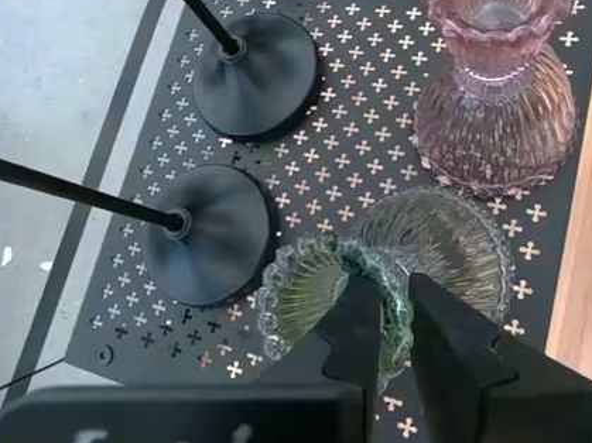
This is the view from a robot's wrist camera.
The spot at (498, 292) is how far from the spot at (368, 271)? Answer in cm. Use a full sentence.
distance from the spot at (368, 271) to the spot at (498, 292) is roughly 7.8 centimetres

Next, the distance between the spot at (281, 3) and the spot at (50, 263). Answer in cm. Use a full sentence.
The real-world distance between the spot at (281, 3) and the spot at (50, 263) is approximately 152.8 centimetres.

Verify: the spot at (50, 263) has smaller depth from the camera than the spot at (368, 271). Return a boolean.
false

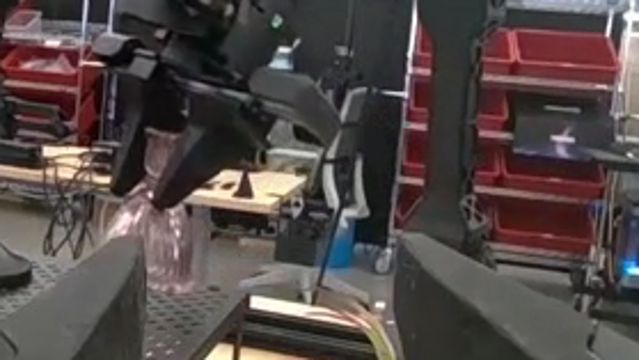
The spot at (440, 198) is how far from the spot at (239, 24)? Answer in cm. Use a full sentence.
distance from the spot at (239, 24) to the spot at (440, 198) is roughly 36.5 centimetres

Next, the distance between the spot at (621, 202) and the spot at (475, 150). Answer in cm. Use a full sentence.
The real-world distance between the spot at (621, 202) and the spot at (475, 150) is approximately 349.0 centimetres.

Verify: the spot at (440, 198) has smaller depth from the camera than the spot at (617, 115). Return a boolean.
true

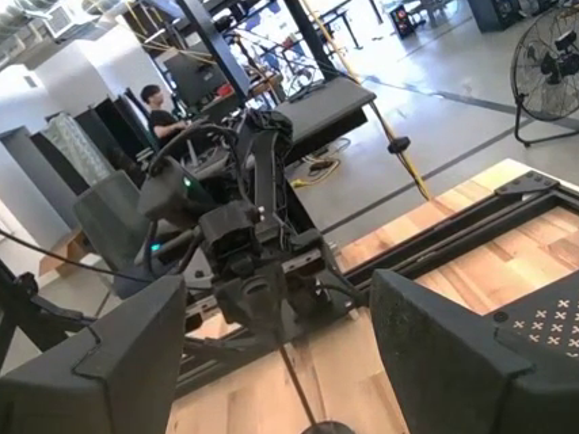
The spot at (236, 246) is how far from the spot at (96, 121)? Answer in cm. Use a full sentence.
distance from the spot at (96, 121) to the spot at (236, 246) is roughly 497.1 centimetres

Next, the distance between the spot at (163, 202) and the spot at (38, 107). Answer in cm. Use a full sentence.
The real-world distance between the spot at (163, 202) and the spot at (38, 107) is approximately 552.0 centimetres.

Verify: the spot at (452, 289) has smaller depth from the camera than the spot at (96, 121). Return a boolean.
true

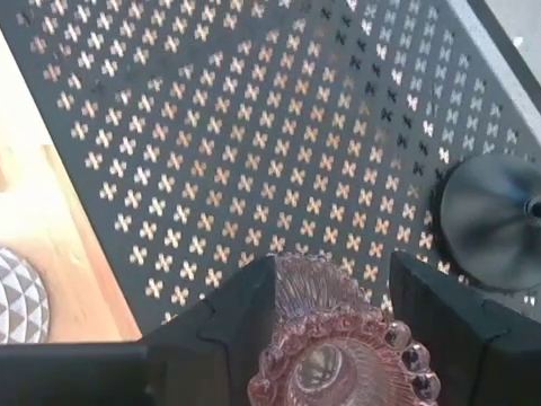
The spot at (118, 160) is how far from the spot at (502, 27)? Answer in cm. Use a full sentence.
distance from the spot at (502, 27) to the spot at (118, 160) is roughly 163.2 centimetres

Next, the distance between the spot at (469, 191) and the spot at (271, 356). Answer in cm. Use a full sentence.
The real-world distance between the spot at (469, 191) and the spot at (271, 356) is approximately 13.3 centimetres.

Verify: the spot at (271, 356) has smaller depth from the camera than the spot at (469, 191). Return a boolean.
true

